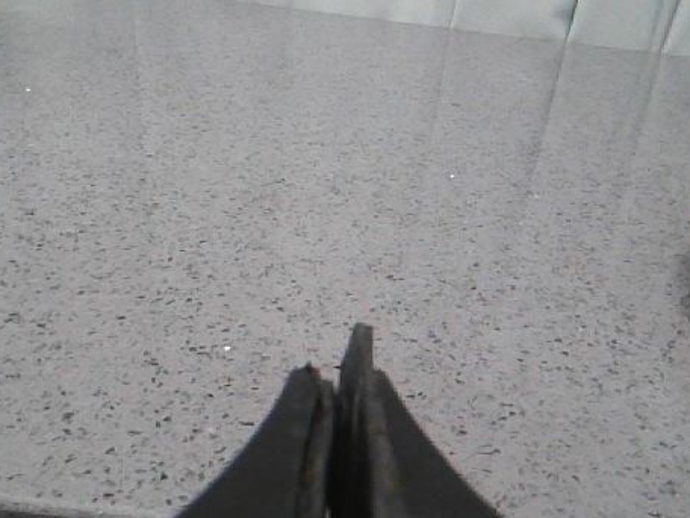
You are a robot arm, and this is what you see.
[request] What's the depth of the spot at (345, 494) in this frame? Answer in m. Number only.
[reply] 0.107
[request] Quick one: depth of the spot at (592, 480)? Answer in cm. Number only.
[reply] 20.3
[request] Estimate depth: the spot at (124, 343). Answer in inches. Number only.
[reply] 9.2
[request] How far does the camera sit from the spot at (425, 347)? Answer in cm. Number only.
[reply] 25.0
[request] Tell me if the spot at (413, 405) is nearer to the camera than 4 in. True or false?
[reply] False.
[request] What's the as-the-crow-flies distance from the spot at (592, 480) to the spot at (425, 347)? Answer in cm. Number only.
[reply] 6.9
